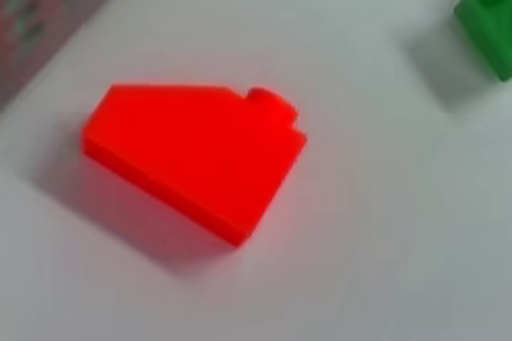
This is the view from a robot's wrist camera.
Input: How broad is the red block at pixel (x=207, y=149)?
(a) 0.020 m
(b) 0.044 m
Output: a
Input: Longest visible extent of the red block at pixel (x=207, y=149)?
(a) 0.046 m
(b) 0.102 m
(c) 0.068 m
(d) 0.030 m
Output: d
